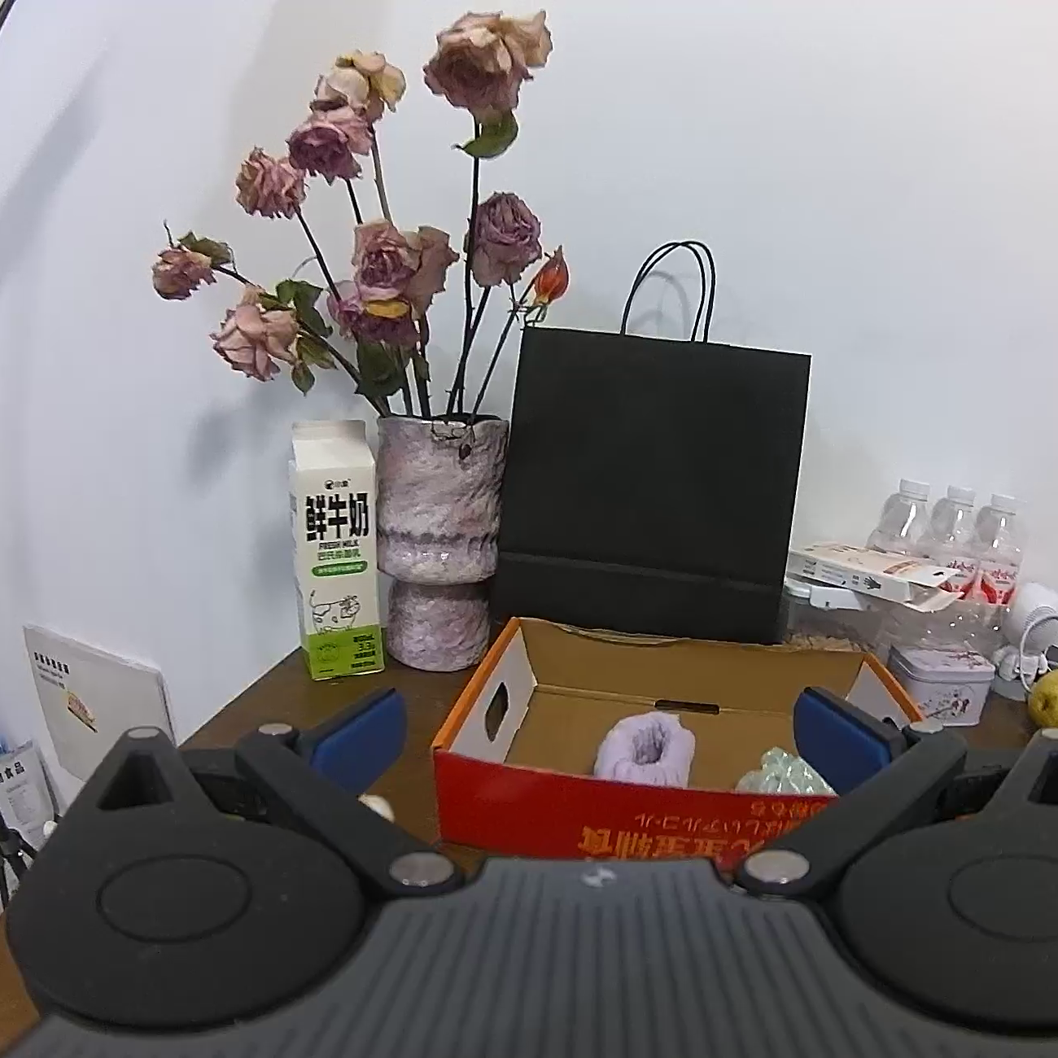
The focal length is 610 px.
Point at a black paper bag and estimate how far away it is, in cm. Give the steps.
Location: (651, 472)
Edges: (633, 632), (667, 340)
Size in the image = √((667 - 633)² + (632 - 340)²) = 294 px
True size ≈ 25.5 cm
Distance from the camera = focal length · true size / size in the image = 610 · 25.5 / 294 = 52.9 cm
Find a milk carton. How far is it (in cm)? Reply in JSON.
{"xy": [330, 475], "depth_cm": 47.9}
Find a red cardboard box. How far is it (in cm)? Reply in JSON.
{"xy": [515, 747], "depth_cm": 45.0}
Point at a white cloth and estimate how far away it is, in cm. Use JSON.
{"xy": [646, 747], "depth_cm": 38.2}
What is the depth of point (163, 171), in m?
0.562
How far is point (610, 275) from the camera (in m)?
0.576
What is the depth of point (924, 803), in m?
0.073
